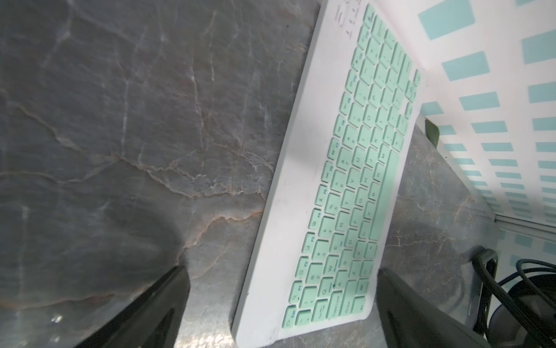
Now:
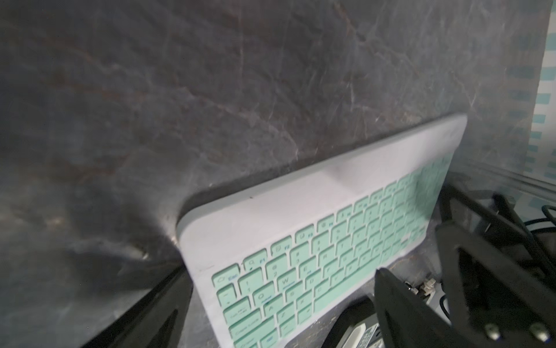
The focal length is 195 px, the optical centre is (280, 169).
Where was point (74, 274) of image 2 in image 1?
out of view
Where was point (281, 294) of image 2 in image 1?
out of view
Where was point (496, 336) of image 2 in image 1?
out of view
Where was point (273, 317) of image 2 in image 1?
out of view
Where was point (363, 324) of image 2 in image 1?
out of view
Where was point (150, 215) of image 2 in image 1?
out of view
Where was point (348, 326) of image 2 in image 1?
out of view
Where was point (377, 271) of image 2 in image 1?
on the gripper
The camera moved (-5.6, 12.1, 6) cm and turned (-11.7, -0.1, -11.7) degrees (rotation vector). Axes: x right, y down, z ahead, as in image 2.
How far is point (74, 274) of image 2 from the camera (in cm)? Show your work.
In image 1: out of view, so can't triangulate
Depth by eye ≈ 7.2 cm
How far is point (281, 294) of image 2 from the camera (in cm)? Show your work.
In image 1: out of view, so can't triangulate
Depth by eye ≈ 13.2 cm
